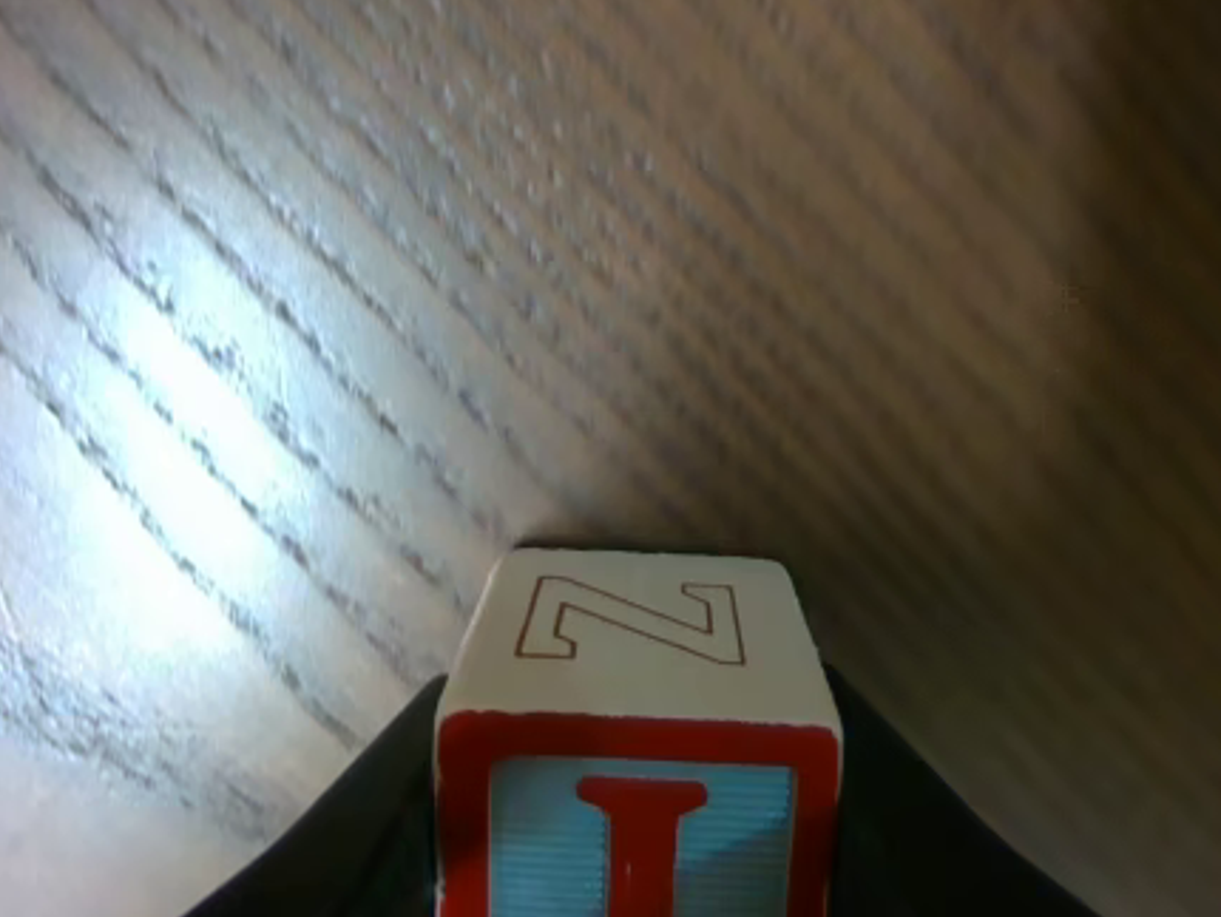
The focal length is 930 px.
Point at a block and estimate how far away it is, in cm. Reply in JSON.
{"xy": [637, 736], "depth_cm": 7.0}
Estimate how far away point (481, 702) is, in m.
0.071
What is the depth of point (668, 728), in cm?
7.0
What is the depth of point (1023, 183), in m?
0.089
